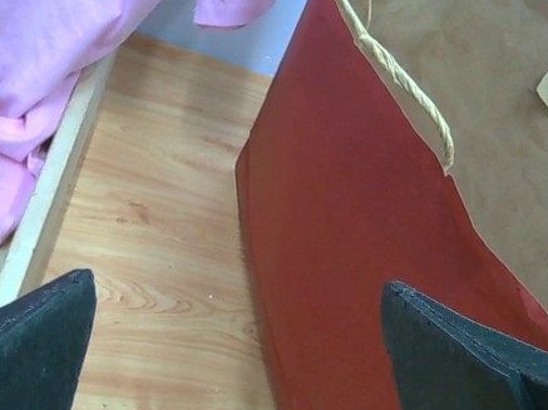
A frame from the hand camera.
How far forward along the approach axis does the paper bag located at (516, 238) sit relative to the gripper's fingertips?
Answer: ~5.7 inches
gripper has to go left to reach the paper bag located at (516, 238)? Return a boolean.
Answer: False
